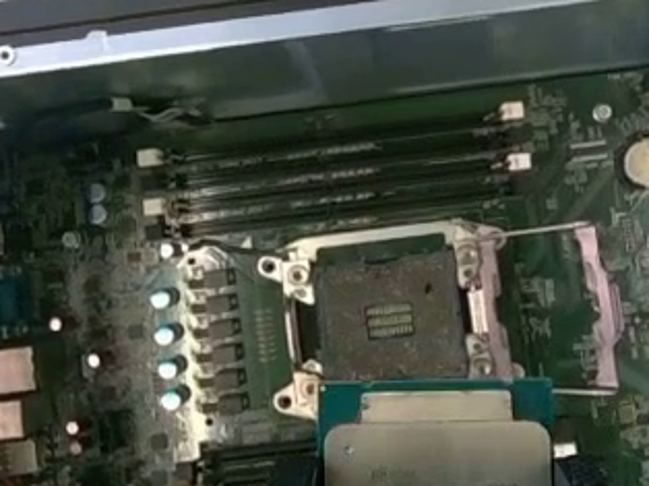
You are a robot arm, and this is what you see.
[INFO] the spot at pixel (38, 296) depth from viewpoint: 35.4 cm
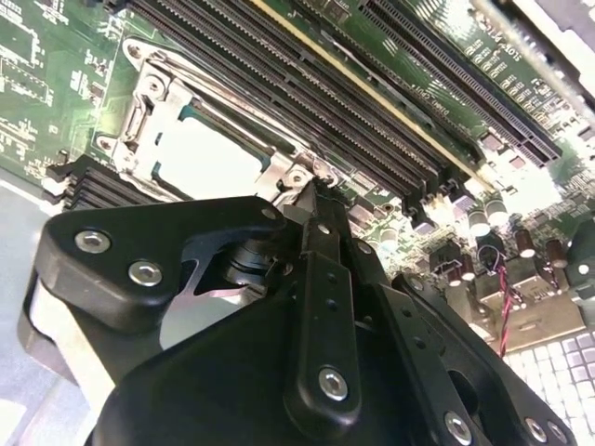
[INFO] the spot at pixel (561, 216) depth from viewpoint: 15.9 cm
